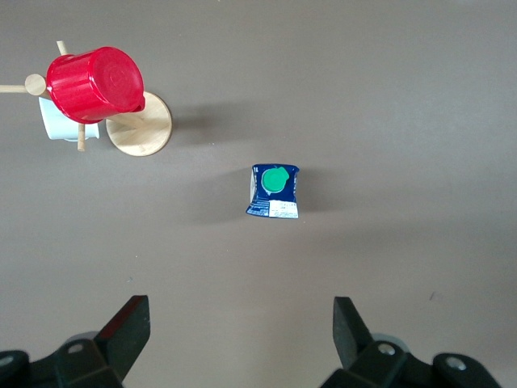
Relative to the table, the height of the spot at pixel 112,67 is 28.7 cm.
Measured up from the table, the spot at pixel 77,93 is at 29.2 cm.
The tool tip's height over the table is 45.7 cm.
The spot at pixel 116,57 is 28.3 cm above the table.
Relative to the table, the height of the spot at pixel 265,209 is 20.5 cm.
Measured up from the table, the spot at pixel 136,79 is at 26.3 cm.
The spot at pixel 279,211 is 20.6 cm above the table.
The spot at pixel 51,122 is 17.5 cm above the table.
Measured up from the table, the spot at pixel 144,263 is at 0.0 cm.
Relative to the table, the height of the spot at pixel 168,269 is 0.0 cm.
